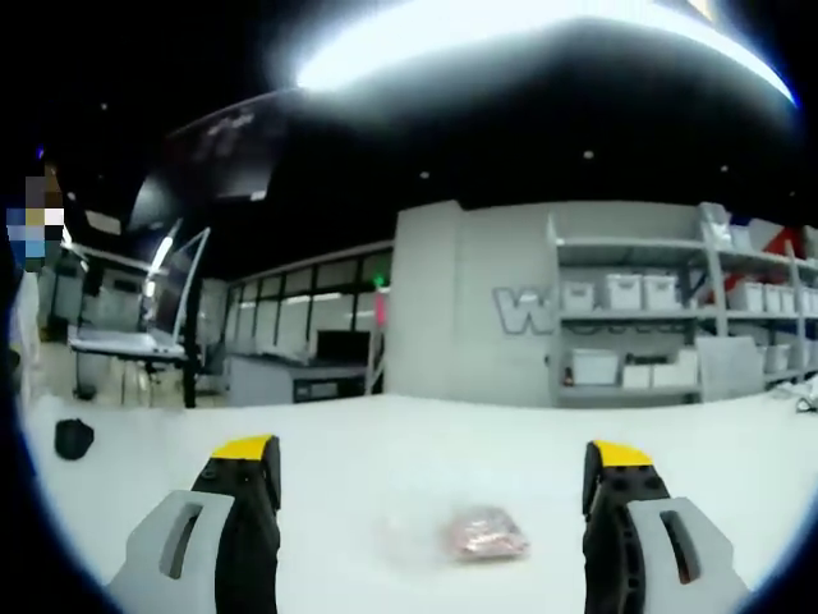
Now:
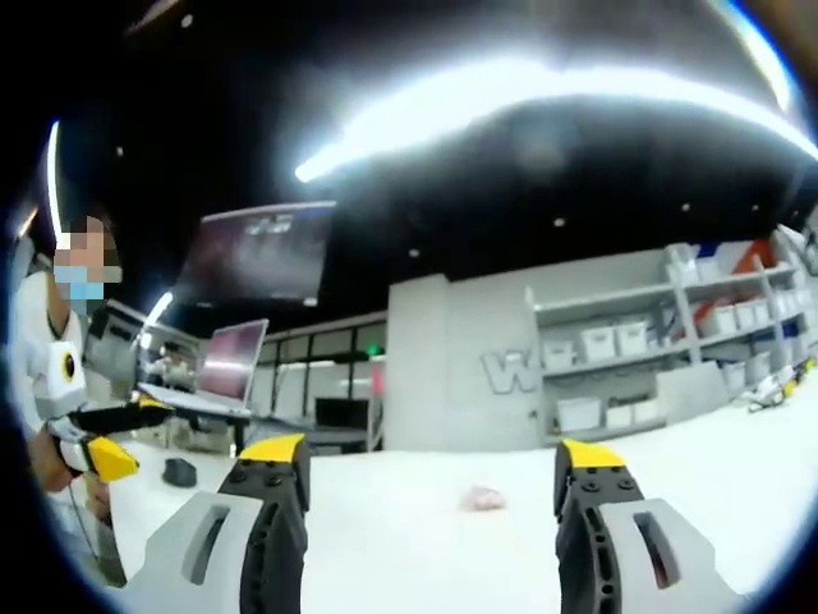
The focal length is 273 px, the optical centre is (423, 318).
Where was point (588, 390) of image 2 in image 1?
[606, 342]
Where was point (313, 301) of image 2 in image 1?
[266, 196]
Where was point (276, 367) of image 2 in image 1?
[280, 301]
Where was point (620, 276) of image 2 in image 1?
[648, 226]
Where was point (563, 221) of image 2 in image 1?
[592, 155]
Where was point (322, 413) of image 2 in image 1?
[323, 346]
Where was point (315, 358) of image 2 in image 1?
[319, 291]
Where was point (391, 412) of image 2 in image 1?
[394, 346]
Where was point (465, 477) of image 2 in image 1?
[465, 455]
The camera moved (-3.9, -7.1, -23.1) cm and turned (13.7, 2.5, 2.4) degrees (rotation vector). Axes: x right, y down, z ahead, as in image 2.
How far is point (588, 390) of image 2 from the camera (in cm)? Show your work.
In image 1: (606, 342)
Lens distortion: too large to triangulate
Depth ≈ 230.7 cm
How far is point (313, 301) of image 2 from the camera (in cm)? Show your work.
In image 1: (266, 196)
Lens distortion: too large to triangulate
Depth ≈ 68.6 cm
